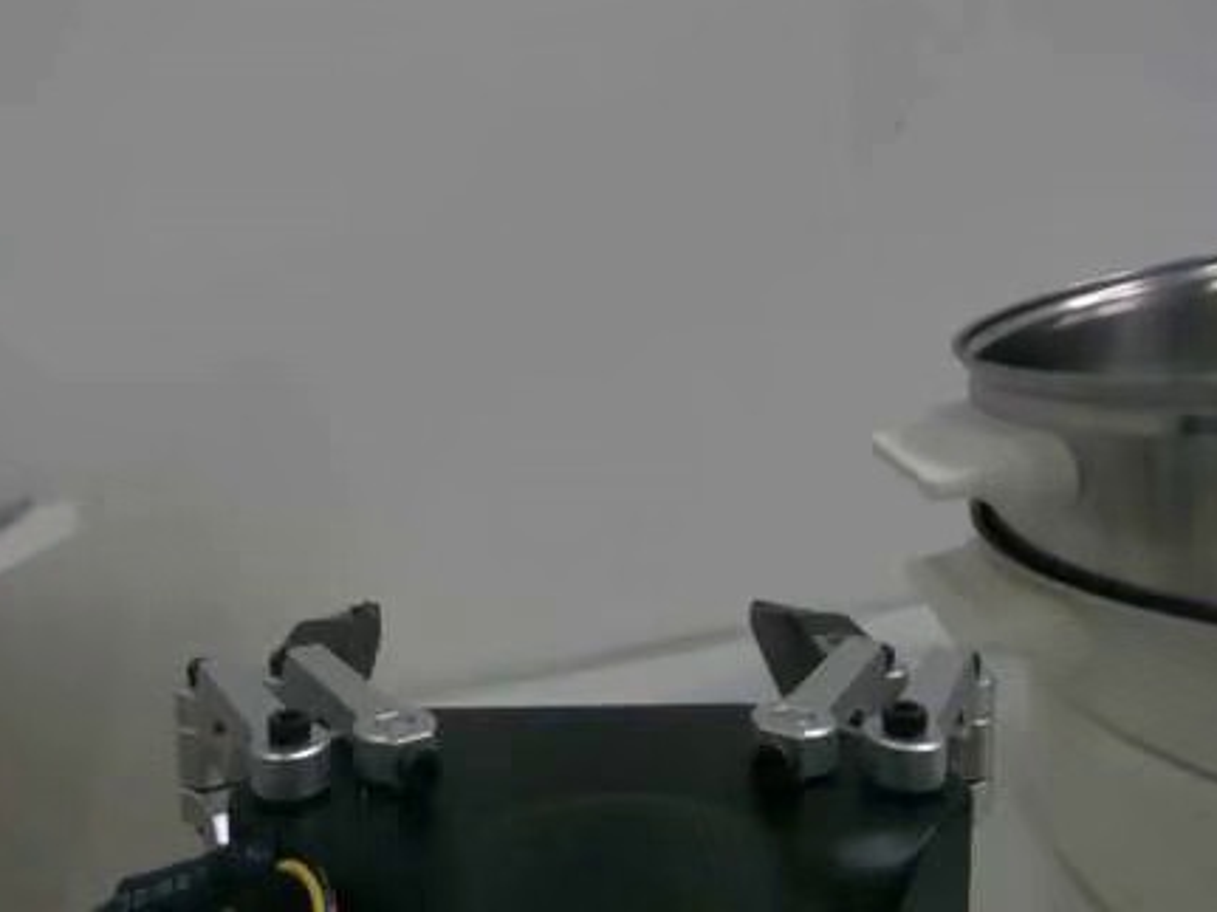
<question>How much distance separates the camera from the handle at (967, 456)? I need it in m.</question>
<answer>Its depth is about 0.317 metres.</answer>
